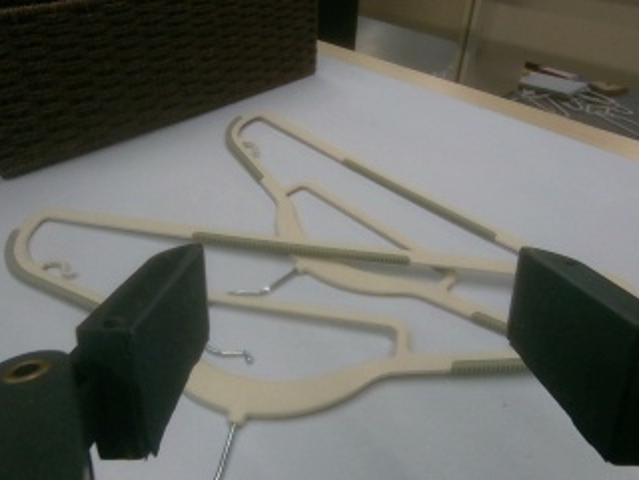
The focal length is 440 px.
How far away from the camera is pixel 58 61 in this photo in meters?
0.36

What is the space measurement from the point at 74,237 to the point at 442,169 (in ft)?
0.99

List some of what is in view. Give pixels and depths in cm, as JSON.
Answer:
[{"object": "wicker basket", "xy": [114, 61], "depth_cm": 38.6}]

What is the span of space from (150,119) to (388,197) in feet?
0.83

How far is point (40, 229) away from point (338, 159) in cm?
24.7

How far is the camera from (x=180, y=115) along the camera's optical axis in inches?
17.83

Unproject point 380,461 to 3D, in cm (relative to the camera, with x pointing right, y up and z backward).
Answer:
(2.8, -10.0, -19.6)

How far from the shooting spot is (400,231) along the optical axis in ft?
1.05

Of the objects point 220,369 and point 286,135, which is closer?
point 220,369

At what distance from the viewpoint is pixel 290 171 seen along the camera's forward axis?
385 millimetres

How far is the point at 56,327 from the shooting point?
0.831 feet

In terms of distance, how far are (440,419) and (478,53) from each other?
1.90m

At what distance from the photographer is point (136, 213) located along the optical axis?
33.7cm

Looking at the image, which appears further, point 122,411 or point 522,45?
point 522,45

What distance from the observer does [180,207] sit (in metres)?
0.34

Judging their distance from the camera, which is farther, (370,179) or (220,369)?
(370,179)

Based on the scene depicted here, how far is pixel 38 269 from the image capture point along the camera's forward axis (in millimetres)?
287

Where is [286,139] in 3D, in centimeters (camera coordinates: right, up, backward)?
(-3.3, 10.0, -43.1)
